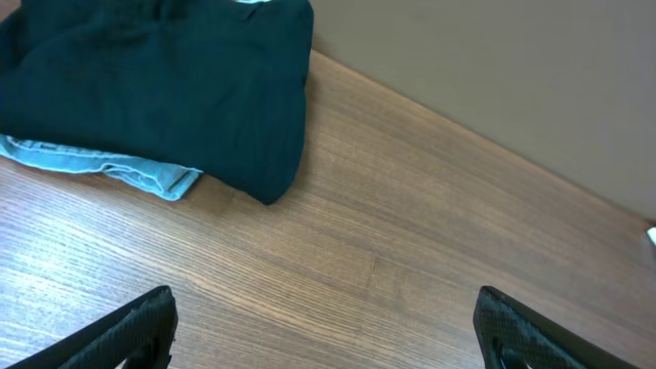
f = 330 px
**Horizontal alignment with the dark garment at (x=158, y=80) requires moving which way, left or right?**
left

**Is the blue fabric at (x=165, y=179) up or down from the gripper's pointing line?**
down

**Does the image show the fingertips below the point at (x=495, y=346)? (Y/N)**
N

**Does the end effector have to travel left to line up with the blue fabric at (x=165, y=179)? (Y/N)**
Y

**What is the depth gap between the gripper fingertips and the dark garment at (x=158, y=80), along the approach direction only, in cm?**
23.5 cm

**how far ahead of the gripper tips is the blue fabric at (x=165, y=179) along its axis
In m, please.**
0.187 m

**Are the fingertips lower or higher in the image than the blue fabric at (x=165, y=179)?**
lower

